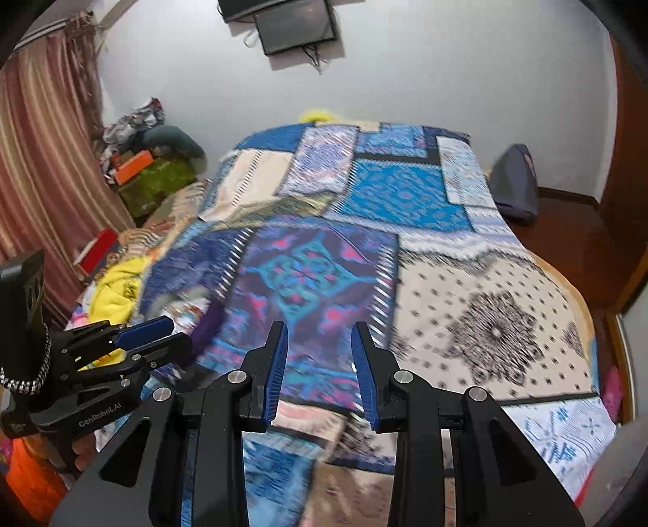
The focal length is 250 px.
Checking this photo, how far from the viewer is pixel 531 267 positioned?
0.228 m

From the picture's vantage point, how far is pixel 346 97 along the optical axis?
1.131 m

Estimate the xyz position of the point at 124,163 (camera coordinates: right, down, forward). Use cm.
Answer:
(-120.5, -65.7, 113.4)

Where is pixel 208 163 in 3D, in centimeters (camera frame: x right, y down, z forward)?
(-79.5, -77.5, 161.4)

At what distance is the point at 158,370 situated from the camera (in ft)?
0.772

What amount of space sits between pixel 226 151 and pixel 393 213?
4.915ft

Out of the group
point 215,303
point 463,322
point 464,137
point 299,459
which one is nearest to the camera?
point 299,459

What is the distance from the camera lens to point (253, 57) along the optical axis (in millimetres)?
1012

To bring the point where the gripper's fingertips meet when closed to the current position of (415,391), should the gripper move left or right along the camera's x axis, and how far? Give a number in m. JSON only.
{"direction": "right", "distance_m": 0.031}

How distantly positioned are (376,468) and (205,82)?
1.820 meters

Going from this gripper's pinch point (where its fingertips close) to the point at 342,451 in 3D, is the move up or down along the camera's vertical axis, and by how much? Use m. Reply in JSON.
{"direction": "down", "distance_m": 0.109}

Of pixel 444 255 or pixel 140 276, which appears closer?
pixel 444 255

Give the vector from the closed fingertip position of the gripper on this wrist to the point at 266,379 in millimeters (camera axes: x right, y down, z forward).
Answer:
(-18, 2, -51)

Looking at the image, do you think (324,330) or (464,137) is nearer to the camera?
(324,330)

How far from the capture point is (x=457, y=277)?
252 mm

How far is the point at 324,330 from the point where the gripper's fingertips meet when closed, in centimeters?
12.3

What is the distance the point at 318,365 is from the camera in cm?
23.3

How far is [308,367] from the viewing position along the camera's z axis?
233mm

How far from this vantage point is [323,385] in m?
0.217

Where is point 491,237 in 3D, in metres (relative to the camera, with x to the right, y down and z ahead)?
(0.288, -0.050, 0.335)

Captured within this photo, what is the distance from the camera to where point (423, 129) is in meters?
0.599

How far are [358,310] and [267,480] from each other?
186 mm

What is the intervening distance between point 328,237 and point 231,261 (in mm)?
137

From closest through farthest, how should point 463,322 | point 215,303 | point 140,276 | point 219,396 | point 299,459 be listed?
point 219,396
point 299,459
point 463,322
point 215,303
point 140,276

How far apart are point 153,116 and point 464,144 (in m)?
1.791

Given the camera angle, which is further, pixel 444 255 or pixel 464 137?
pixel 464 137

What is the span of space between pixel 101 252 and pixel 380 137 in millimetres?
1334
